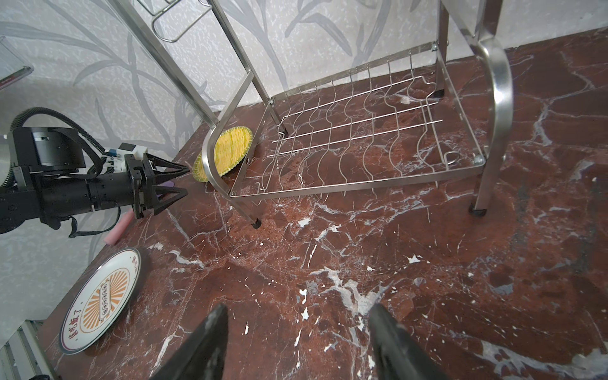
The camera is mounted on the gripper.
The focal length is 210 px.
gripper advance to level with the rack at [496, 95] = 4.6 in
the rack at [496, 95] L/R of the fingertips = right
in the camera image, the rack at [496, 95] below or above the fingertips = above
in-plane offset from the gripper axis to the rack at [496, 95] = 6.2 in right / 3.0 in up
